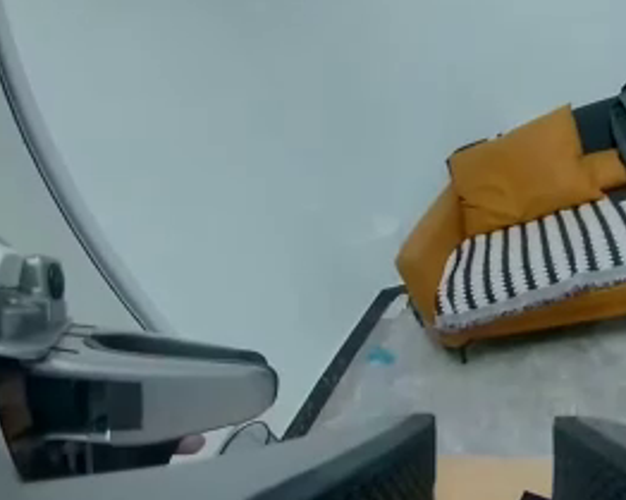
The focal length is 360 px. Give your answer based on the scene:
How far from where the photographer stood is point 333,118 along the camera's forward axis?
1.69m

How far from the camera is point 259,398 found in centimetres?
17.7

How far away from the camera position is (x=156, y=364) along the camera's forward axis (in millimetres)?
154

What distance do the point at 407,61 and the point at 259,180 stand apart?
790 millimetres

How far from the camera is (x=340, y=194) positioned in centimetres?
188.5

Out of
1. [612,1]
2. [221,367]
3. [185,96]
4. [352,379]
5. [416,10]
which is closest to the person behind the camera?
[221,367]

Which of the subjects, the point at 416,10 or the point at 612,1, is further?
the point at 416,10

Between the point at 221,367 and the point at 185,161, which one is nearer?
the point at 221,367

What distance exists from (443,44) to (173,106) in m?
1.05

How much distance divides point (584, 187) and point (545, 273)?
385 millimetres

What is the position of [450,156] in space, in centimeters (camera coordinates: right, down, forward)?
(53.3, -38.8, 137.1)

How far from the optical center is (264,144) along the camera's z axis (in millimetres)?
1668

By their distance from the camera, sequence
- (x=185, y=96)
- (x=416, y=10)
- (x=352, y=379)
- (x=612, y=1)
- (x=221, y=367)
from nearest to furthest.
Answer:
(x=221, y=367), (x=612, y=1), (x=416, y=10), (x=185, y=96), (x=352, y=379)

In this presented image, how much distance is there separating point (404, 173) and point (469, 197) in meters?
0.45

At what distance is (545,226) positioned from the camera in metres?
0.96

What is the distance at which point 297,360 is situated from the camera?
1.56m

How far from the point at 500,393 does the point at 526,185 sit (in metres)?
0.72

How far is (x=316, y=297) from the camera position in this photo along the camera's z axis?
1.70m

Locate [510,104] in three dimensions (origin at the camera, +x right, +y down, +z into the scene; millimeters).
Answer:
(712, -582, 1181)

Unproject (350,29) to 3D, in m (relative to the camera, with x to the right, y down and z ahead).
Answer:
(0.092, -0.924, 1.433)

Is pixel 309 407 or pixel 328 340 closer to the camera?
pixel 309 407

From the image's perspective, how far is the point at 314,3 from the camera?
4.815 ft

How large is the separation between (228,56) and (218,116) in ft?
1.00
